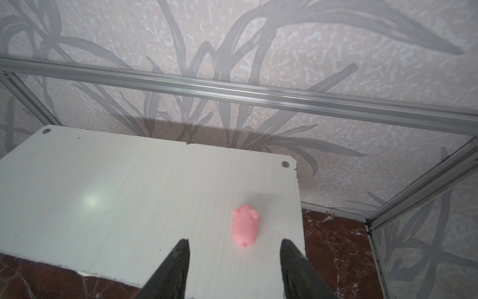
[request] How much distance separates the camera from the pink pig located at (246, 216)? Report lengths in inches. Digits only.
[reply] 8
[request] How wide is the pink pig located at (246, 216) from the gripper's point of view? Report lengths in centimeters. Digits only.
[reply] 3
